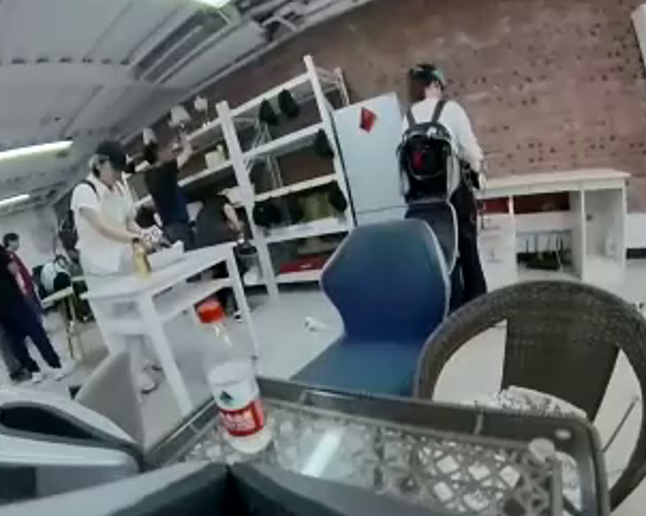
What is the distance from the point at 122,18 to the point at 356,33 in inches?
82.32

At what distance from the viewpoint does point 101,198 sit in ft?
5.546

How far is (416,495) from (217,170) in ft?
10.845

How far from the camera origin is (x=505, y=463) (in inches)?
13.39

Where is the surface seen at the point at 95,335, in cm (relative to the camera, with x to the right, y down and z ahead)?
(-258.3, 85.1, 298.7)

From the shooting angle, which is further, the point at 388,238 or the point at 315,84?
the point at 315,84

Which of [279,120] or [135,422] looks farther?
[279,120]

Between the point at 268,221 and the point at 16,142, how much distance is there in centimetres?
365.6

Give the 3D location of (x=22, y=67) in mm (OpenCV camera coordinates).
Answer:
(-2464, -1836, 1861)

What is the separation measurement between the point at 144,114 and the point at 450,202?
4.216 m

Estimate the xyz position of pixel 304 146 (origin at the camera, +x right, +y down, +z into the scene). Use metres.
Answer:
(-0.156, -1.139, 3.284)

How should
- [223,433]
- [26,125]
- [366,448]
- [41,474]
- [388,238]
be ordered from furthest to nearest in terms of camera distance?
[26,125] → [388,238] → [223,433] → [366,448] → [41,474]

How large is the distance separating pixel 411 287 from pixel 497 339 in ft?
3.965

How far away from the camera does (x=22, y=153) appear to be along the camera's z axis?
8.957 feet

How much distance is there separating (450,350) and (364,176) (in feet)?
6.716

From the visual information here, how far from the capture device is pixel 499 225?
233.9cm

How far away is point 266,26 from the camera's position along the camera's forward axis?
2.838m

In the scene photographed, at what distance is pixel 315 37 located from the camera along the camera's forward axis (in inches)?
118.26

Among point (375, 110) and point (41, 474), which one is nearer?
point (41, 474)

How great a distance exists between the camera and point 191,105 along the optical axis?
3.711 meters

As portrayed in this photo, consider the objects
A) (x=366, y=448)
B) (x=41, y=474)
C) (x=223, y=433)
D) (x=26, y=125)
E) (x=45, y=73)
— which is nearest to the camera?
(x=41, y=474)

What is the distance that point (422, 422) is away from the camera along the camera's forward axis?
434 millimetres

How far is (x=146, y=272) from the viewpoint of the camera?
53.03 inches
